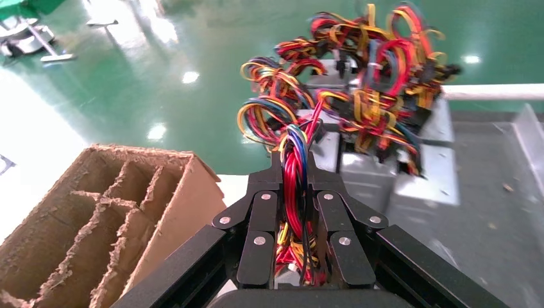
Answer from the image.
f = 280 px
1. Compared with the spot at pixel 176,106, is the spot at pixel 217,15 closer to the camera?
Options: No | Yes
No
2. Quick one: depth of the spot at pixel 199,43?
Options: 1.78 meters | 2.86 meters
2.86 meters
3. How far away does the spot at pixel 118,71 sit from the point where this was shot?
Options: 2.84 meters | 1.72 meters | 0.62 meters | 1.03 meters
2.84 meters
